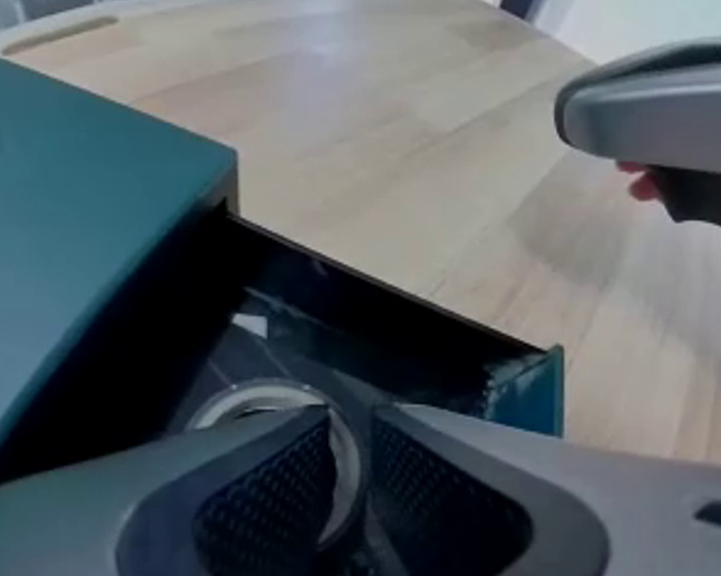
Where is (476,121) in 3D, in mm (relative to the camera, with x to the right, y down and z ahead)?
(103, -144, 293)

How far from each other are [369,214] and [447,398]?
10.8cm

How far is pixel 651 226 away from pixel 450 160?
194 millimetres

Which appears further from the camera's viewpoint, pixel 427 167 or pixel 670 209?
pixel 427 167

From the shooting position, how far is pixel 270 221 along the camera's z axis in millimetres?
191

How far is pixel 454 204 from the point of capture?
0.749ft

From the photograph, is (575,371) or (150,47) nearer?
(575,371)

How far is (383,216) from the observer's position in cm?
21.0

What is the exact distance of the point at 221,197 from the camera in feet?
0.376

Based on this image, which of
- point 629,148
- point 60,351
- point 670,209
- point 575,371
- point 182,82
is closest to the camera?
point 60,351

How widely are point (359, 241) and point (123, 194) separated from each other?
12.3 centimetres

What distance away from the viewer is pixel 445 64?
0.346 m

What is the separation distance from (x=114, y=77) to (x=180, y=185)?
0.229 m

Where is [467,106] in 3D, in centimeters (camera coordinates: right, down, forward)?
(9.9, -16.4, 30.4)

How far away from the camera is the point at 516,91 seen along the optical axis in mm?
349

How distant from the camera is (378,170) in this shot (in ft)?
0.755

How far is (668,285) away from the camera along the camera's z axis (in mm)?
235

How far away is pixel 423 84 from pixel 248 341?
284mm

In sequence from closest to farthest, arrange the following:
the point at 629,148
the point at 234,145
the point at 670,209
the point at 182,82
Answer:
the point at 629,148 < the point at 670,209 < the point at 234,145 < the point at 182,82

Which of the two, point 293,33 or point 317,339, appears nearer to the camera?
point 317,339

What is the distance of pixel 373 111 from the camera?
0.266 meters

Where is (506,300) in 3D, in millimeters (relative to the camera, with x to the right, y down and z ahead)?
(80, 8, 196)

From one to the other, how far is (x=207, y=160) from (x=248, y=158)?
0.115 metres
